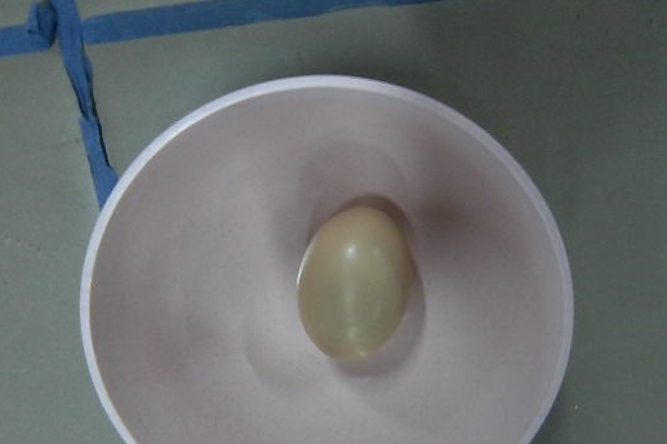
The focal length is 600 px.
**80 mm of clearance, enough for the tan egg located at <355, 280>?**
Yes

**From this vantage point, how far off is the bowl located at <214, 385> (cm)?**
That's 21.9 cm.

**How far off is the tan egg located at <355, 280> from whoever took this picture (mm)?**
It's 201 mm away.

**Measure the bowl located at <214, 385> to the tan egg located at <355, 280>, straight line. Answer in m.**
~0.068 m

